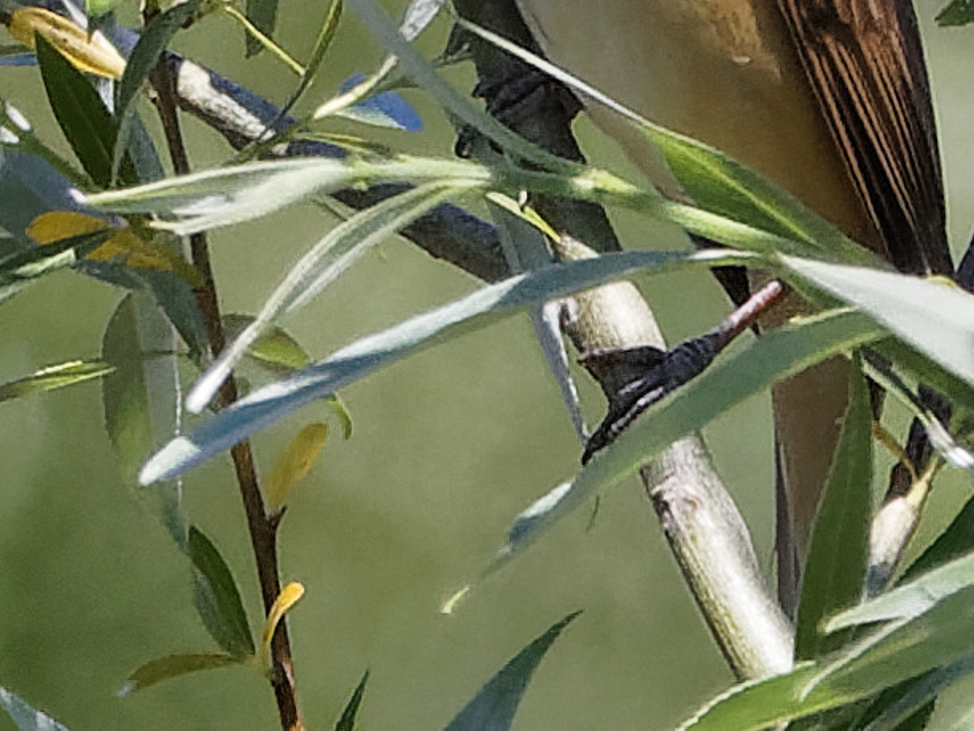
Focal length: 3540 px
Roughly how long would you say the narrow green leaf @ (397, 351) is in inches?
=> About 3.3 inches.
